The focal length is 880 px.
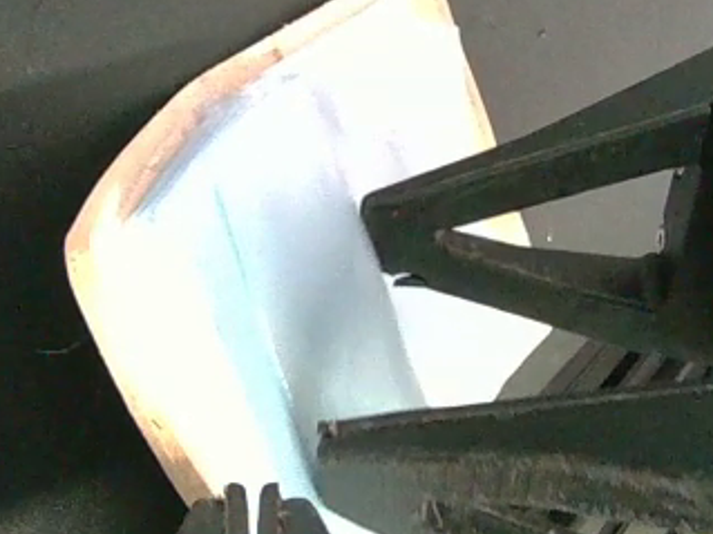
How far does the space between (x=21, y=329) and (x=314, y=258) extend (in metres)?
0.05

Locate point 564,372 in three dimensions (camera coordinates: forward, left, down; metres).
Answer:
(0.265, -0.060, 0.030)

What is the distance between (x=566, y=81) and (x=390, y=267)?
12.7cm

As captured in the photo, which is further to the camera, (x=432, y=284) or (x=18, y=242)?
(x=432, y=284)

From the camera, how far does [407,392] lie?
185 millimetres

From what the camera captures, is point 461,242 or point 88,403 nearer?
point 88,403

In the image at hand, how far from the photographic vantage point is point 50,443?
5.16 inches

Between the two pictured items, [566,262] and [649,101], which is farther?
[566,262]

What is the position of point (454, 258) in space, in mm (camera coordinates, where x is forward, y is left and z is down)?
(175, -19, -2)

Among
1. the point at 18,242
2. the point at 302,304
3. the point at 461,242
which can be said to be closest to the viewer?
the point at 18,242

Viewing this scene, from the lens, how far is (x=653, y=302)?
0.18 meters

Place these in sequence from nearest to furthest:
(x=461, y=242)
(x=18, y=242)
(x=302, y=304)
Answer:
(x=18, y=242) → (x=302, y=304) → (x=461, y=242)

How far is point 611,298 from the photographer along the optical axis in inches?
7.05

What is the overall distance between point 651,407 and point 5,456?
0.292 feet

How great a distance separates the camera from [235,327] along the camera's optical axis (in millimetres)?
131

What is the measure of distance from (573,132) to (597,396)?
0.191ft

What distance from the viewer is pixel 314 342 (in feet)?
0.50

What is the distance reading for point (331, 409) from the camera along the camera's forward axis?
15.6 centimetres

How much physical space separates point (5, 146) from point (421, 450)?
0.07m

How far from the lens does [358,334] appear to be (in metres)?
0.17

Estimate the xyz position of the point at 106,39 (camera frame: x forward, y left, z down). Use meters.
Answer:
(0.142, 0.042, -0.038)

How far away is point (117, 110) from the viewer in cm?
14.3

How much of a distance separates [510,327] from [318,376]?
95mm
